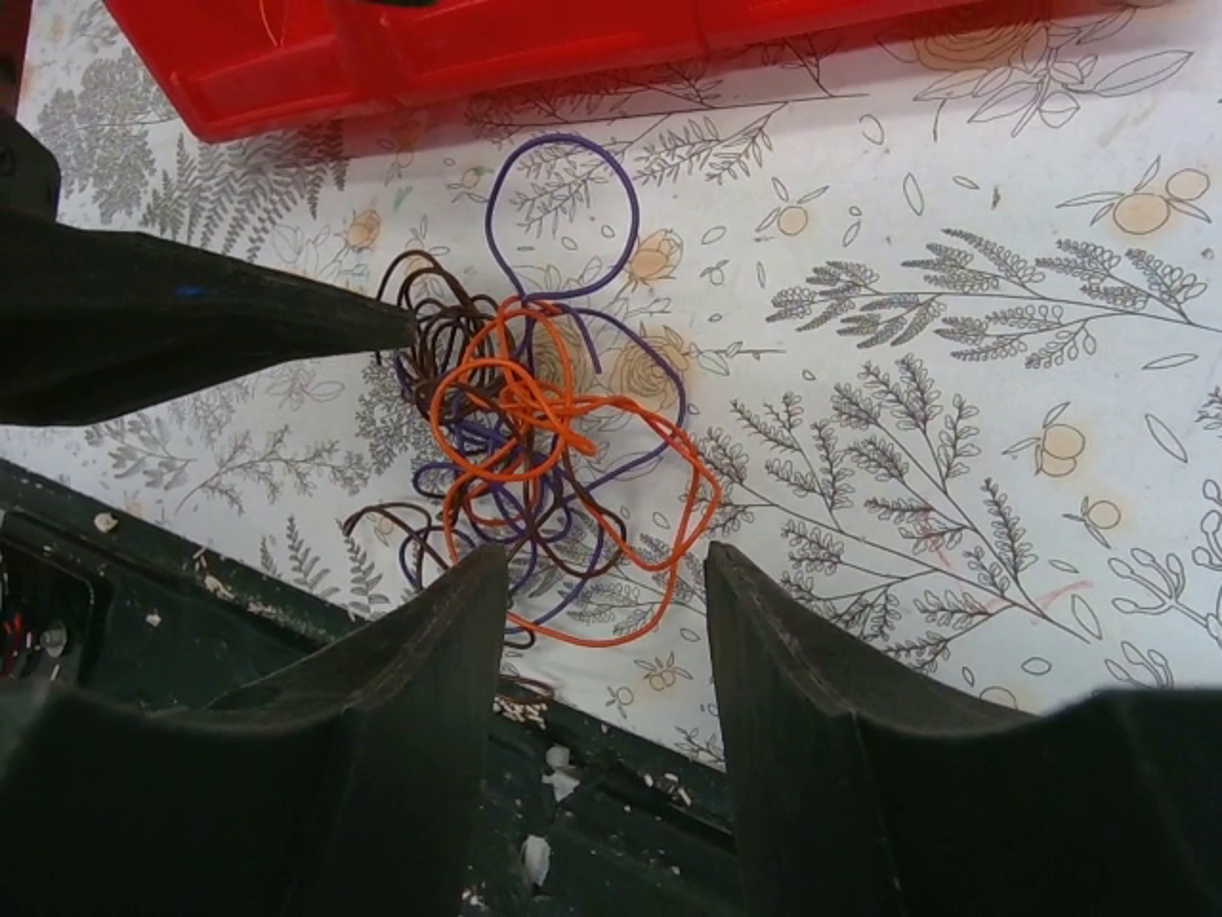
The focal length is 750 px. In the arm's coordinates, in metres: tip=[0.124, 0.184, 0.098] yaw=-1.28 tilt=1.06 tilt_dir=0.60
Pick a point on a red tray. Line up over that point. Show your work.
Red tray: at (243, 67)
Spot straight below the gripper: (749, 558)
Error right in the picture ≈ -0.189 m
Error up in the picture ≈ 0.193 m
Picture right, in the arm's axes = (cos(yaw), sin(yaw)) = (cos(-1.28), sin(-1.28)) = (0.287, -0.958)
Picture up, in the arm's axes = (-sin(yaw), cos(yaw)) = (0.958, 0.287)
Move = error right * picture right + error up * picture up = -0.189 * (0.287, -0.958) + 0.193 * (0.958, 0.287) = (0.131, 0.236) m
Target = tip + move = (0.124, 0.184) + (0.131, 0.236) = (0.255, 0.420) m
Length of the move = sqrt(0.131^2 + 0.236^2) = 0.270 m
Lined up before the move (within 0.02 m)? 0.270 >= 0.02, so no
